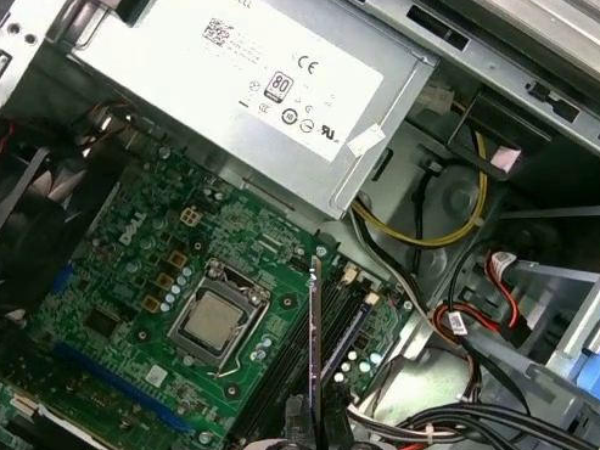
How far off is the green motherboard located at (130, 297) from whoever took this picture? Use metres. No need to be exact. 0.34 metres
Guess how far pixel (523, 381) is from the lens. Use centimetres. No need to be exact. 30 centimetres
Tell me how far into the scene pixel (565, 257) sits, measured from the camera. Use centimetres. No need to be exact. 25 centimetres
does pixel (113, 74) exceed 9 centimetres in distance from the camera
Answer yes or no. Yes
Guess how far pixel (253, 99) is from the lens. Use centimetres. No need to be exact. 20 centimetres
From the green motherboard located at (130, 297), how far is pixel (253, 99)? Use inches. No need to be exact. 8 inches
